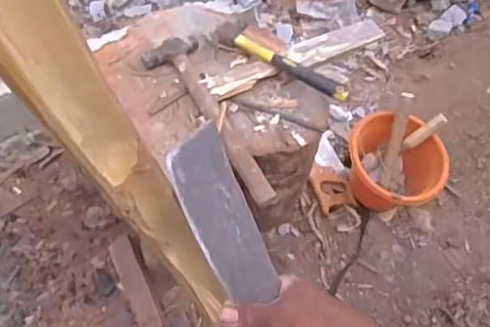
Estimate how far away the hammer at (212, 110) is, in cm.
86.3
